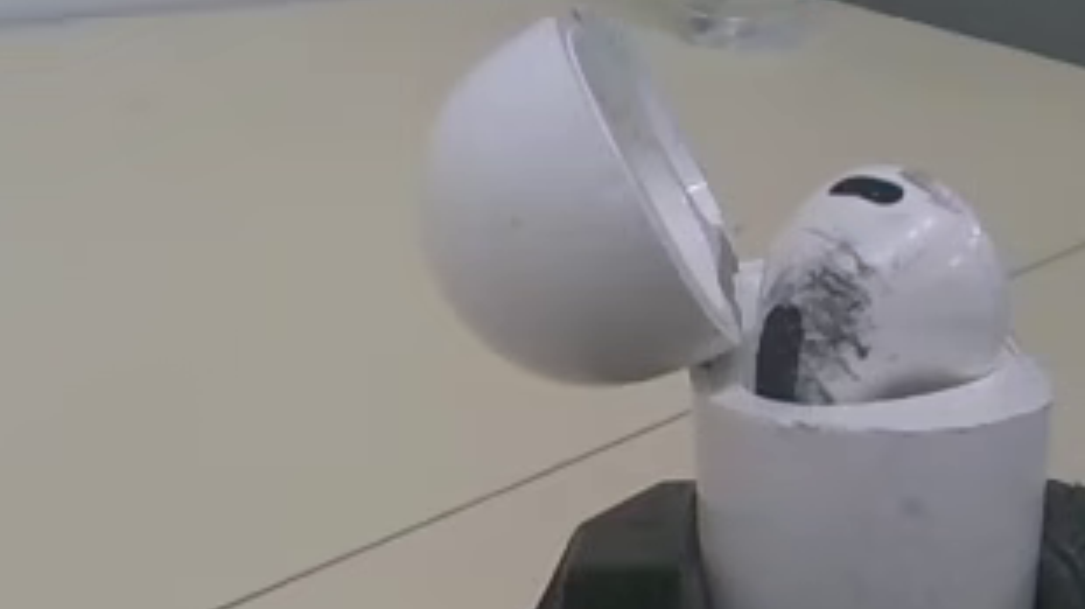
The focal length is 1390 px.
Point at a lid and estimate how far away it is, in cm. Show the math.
Pixel: (575, 236)
Edges: (486, 59), (644, 375)
Apparent size = sqrt((644 - 486)^2 + (375 - 59)^2) = 353 px
Real size ≈ 1.9 cm
Depth = focal length * real size / apparent size = 1390 * 1.9 / 353 = 7.5 cm
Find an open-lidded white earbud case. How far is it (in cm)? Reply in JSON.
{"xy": [869, 407], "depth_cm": 7.3}
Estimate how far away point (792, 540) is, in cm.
7.4
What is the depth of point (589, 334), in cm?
7.6
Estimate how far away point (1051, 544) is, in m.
0.078
